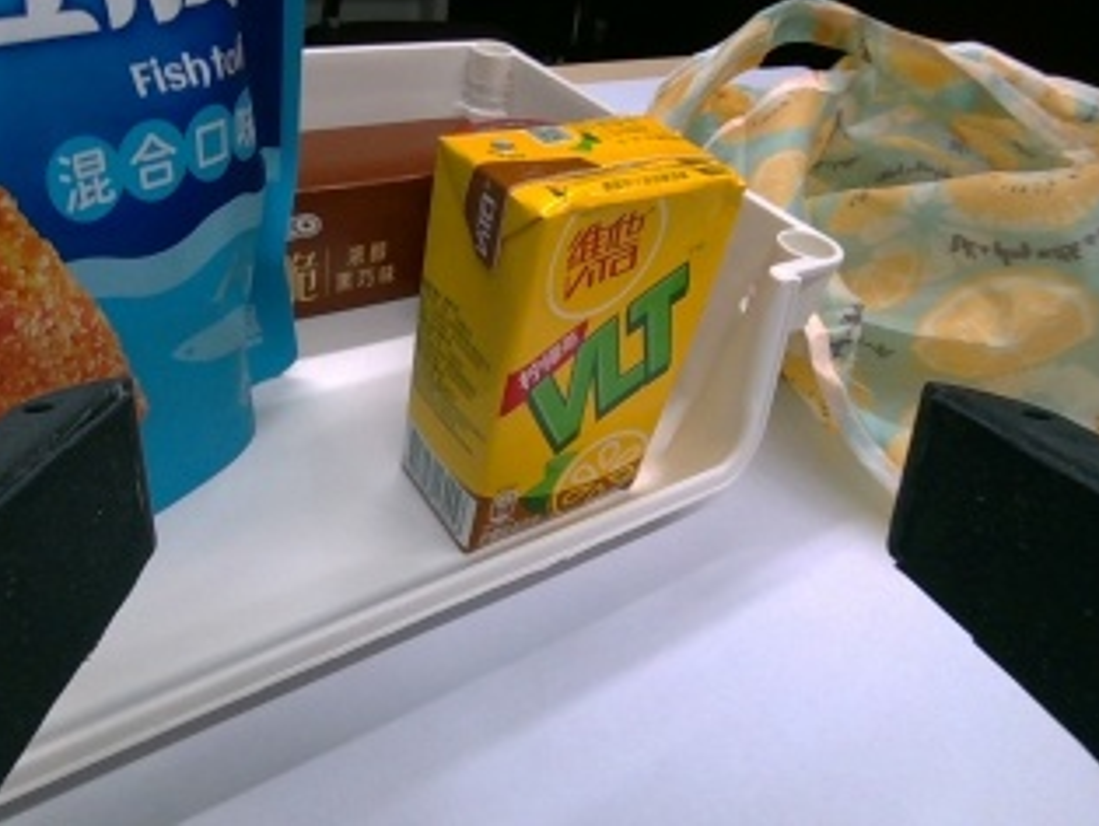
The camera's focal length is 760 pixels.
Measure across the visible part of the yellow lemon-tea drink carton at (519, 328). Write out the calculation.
True size ≈ 7.2 cm
Endpoints: (421, 317), (689, 348)
Apparent size = √((689 - 421)² + (348 - 317)²) = 270 px
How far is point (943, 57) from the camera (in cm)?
28.5
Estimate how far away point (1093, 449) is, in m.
0.07
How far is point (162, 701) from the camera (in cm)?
15.8
